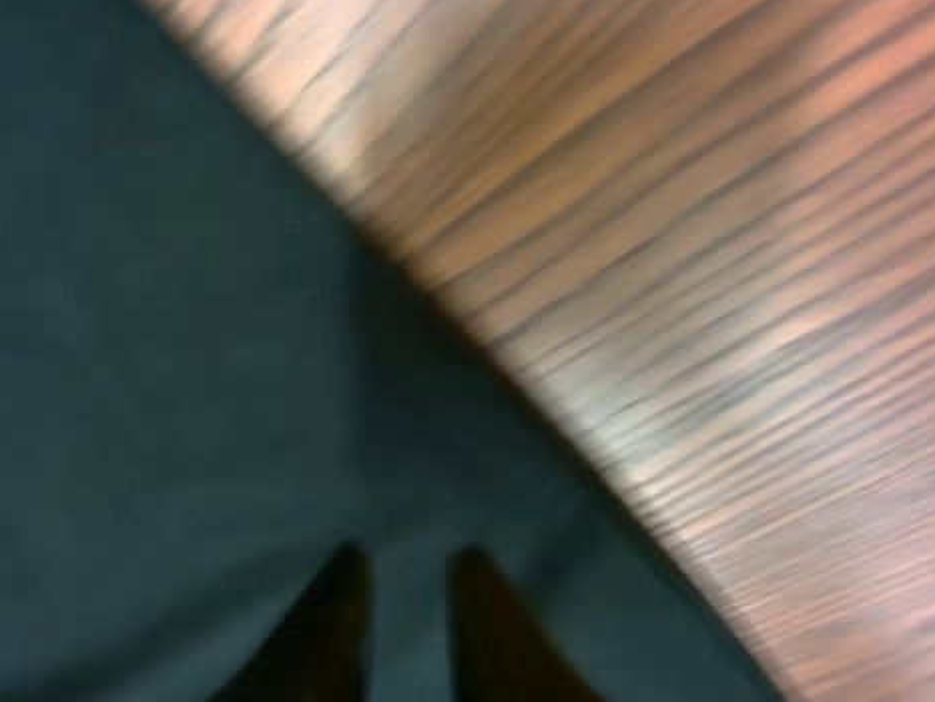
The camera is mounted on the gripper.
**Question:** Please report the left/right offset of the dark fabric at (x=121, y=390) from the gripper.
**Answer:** 7.7 cm to the left.

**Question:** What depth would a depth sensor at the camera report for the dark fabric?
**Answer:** Approximately 17.4 cm.

